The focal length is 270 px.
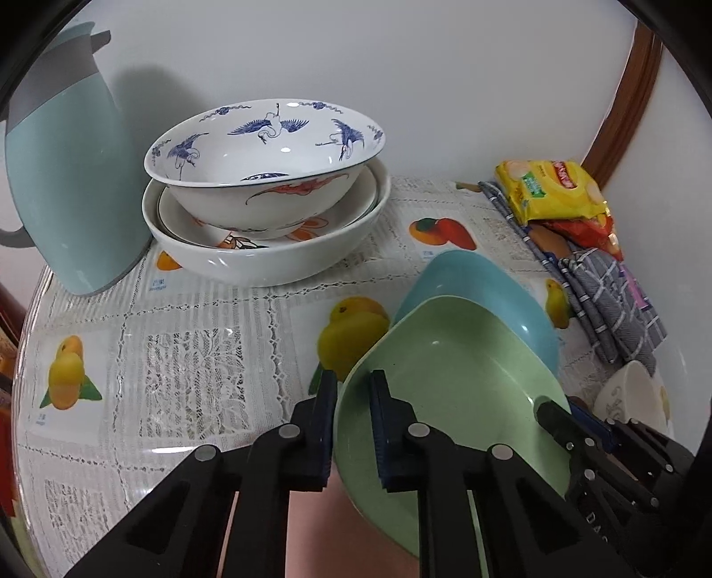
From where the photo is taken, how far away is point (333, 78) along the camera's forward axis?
21.4 centimetres

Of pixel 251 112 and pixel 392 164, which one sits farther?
pixel 392 164

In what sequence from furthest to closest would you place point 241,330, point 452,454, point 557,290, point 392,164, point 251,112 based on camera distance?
point 392,164, point 557,290, point 251,112, point 241,330, point 452,454

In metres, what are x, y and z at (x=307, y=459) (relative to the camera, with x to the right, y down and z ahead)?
(-0.013, 0.043, 0.069)

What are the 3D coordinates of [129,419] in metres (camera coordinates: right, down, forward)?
(-0.147, 0.073, 0.126)

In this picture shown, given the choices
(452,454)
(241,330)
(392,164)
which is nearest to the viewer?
(452,454)

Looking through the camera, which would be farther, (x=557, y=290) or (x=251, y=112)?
(x=557, y=290)

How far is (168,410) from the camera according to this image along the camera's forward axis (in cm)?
13.7

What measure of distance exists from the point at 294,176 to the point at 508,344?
0.523ft

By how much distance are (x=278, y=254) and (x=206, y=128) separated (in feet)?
0.56

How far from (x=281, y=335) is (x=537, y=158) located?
0.53 meters

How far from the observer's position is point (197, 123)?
0.569ft

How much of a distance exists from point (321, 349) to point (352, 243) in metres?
0.07

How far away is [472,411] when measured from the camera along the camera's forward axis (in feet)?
0.46

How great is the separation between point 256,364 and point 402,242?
171 mm

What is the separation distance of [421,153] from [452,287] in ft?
0.76

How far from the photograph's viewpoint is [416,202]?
301 mm

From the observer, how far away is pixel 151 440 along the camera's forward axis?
0.405 ft

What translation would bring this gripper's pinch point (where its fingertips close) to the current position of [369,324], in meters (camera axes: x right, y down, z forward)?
(0.012, -0.025, 0.054)

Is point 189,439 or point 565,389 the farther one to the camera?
point 565,389

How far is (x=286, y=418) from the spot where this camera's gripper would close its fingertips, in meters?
0.05

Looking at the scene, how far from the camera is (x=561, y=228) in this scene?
0.32 m

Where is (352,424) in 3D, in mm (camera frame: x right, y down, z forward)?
(1, 48, 107)

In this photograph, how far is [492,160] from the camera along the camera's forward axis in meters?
0.35

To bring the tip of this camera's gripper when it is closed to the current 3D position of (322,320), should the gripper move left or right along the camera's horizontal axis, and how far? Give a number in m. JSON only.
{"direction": "left", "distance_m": 0.020}

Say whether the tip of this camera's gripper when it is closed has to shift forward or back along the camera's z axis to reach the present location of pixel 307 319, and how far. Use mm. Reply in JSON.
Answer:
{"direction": "forward", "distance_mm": 57}

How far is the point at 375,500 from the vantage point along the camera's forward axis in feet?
0.29
